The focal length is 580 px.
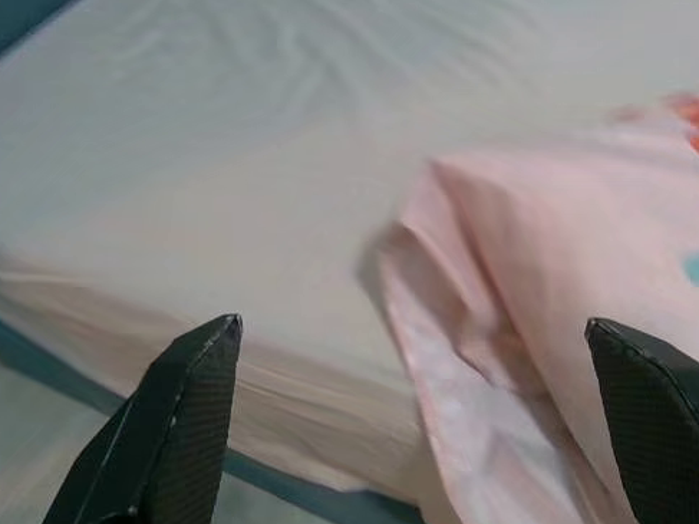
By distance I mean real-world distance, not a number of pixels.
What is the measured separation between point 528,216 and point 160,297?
301 mm

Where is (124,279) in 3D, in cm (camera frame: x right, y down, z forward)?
(-18.8, 1.4, 49.4)

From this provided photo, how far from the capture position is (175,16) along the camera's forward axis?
778mm

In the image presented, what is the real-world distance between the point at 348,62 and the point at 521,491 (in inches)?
19.24

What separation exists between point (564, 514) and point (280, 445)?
247 mm

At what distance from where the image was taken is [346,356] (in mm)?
417

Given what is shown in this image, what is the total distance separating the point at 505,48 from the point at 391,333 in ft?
1.361

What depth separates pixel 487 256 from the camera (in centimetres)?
34.8

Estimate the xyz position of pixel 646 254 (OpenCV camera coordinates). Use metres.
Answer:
(0.158, -0.004, 0.307)

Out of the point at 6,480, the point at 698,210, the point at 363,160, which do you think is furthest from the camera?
the point at 6,480

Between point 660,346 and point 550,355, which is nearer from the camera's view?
point 660,346

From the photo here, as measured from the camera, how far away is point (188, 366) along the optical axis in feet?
0.287

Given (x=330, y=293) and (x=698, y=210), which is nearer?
(x=698, y=210)

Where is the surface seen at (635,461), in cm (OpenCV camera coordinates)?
(4.7, 3.3, 9.5)

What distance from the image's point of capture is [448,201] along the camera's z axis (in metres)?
0.349

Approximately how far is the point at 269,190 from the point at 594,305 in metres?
0.322

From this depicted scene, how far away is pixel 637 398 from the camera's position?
93 millimetres

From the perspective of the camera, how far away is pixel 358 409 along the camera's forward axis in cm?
41.2

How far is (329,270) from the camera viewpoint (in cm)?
47.2

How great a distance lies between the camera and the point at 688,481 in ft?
0.256

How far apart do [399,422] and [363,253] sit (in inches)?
5.63

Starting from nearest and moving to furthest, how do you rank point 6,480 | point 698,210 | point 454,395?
1. point 698,210
2. point 454,395
3. point 6,480

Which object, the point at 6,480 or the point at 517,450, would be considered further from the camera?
the point at 6,480
